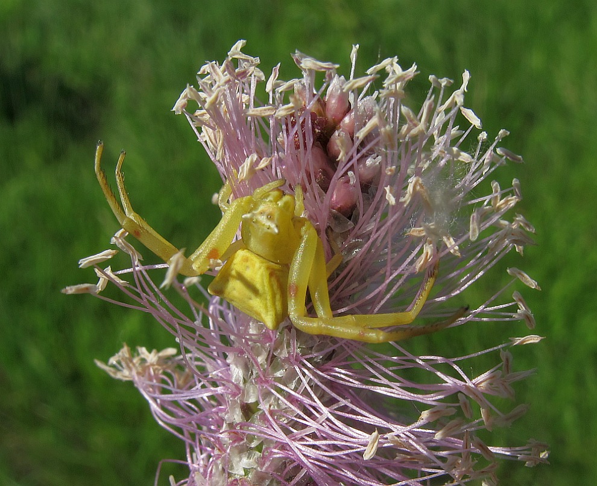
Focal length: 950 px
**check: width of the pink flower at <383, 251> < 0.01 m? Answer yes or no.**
No

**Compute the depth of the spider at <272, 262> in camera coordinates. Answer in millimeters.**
Maybe 51 mm.

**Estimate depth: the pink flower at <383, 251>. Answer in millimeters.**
That's 54 mm.

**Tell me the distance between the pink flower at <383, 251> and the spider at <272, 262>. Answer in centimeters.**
roughly 0.7 cm

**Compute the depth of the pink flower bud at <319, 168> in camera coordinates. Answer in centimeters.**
Around 5.3 cm.

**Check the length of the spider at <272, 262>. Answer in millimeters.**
That's around 20 mm.

